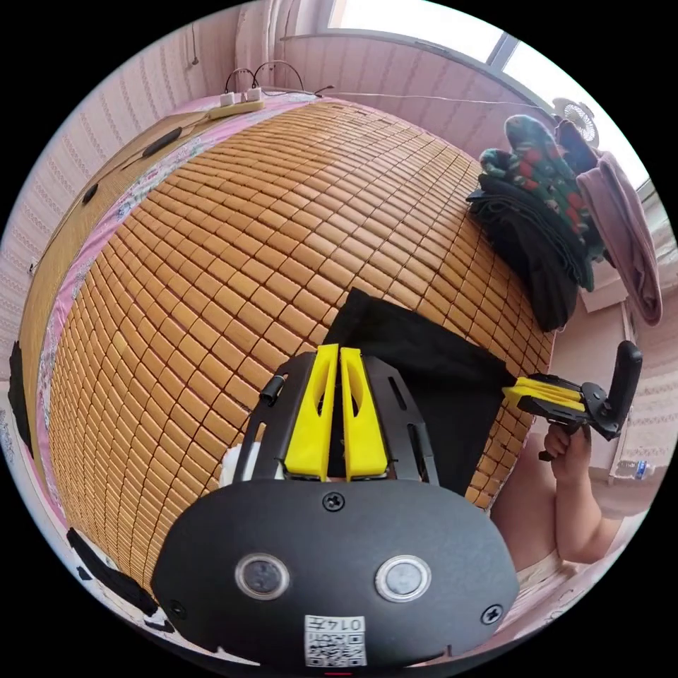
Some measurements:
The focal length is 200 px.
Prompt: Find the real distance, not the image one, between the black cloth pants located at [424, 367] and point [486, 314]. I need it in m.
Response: about 0.131 meters

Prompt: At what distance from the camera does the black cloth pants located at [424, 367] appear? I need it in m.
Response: about 0.214 meters

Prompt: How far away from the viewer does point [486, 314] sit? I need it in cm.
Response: about 23.4 centimeters

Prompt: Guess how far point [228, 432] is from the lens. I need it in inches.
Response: about 6.9 inches

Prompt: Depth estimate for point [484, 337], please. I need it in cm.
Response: about 22.8 centimeters

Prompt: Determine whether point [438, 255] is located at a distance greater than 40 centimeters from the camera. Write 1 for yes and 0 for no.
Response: 0

